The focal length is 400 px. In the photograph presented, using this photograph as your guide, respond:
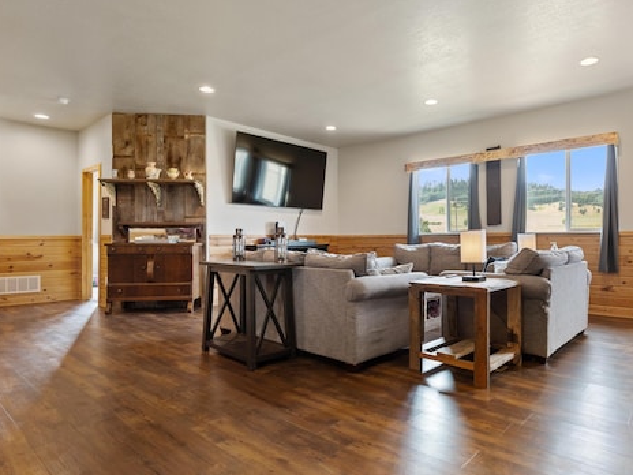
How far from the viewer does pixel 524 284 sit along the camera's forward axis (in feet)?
9.61

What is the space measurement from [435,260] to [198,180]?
11.6ft

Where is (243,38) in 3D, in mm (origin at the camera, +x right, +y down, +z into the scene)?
(-621, -1755, 3702)

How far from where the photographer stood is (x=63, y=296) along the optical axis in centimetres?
697

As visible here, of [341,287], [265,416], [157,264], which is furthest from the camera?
[157,264]

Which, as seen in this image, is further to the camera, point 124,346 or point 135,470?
point 124,346

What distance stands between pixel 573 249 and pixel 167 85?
4.74m

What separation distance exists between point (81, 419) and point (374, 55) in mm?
3646

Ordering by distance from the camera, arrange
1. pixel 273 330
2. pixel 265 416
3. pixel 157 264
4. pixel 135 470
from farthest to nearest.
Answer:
1. pixel 157 264
2. pixel 273 330
3. pixel 265 416
4. pixel 135 470

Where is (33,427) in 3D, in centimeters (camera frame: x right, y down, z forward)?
(-142, 97, 224)

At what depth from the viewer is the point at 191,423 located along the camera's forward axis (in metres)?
2.18

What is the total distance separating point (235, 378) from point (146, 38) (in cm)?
301

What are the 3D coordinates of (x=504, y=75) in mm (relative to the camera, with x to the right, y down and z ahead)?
(2050, -1757, 4206)

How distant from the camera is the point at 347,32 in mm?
3474

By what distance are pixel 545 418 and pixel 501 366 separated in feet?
2.59

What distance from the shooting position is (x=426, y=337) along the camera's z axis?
366cm

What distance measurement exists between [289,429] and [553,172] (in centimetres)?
497

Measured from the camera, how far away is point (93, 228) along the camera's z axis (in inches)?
280

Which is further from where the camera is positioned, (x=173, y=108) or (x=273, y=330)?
(x=173, y=108)

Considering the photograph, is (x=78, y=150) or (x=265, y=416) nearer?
(x=265, y=416)

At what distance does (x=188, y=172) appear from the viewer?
19.8 feet

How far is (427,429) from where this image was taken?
1961 mm

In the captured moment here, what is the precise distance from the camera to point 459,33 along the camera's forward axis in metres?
3.37
